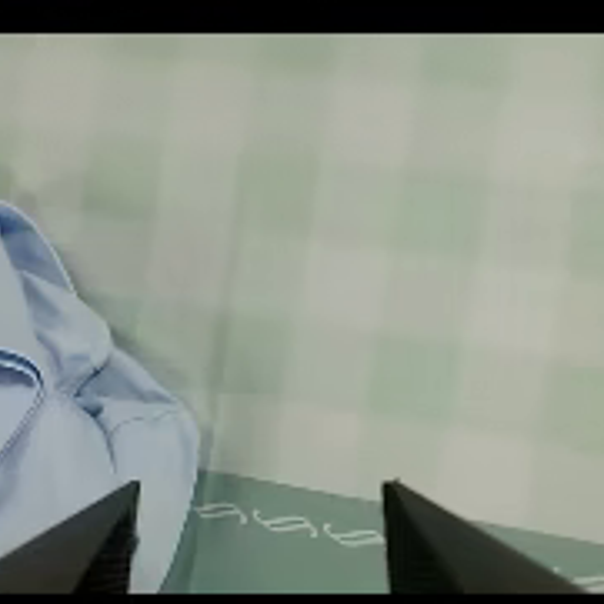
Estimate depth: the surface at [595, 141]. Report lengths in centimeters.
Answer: about 36.9 centimeters
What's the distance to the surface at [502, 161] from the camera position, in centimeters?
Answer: about 37.3 centimeters
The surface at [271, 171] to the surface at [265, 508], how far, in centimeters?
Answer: about 16.8 centimeters
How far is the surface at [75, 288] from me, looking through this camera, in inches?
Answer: about 15.5 inches
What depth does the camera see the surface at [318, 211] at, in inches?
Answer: about 15.0 inches
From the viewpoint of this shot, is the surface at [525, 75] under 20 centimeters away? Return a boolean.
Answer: false
